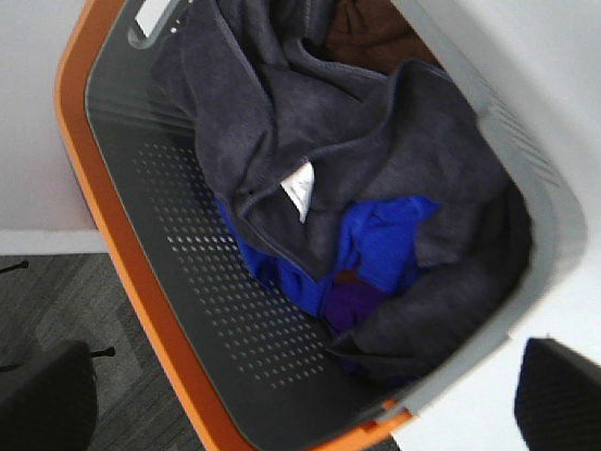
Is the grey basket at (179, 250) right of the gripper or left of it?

Left.

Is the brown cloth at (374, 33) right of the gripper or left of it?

Right.

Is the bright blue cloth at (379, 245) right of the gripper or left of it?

Right.

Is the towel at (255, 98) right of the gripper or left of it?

Left.

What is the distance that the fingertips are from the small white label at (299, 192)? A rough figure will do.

26 cm.

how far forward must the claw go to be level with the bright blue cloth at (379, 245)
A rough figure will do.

28 cm.

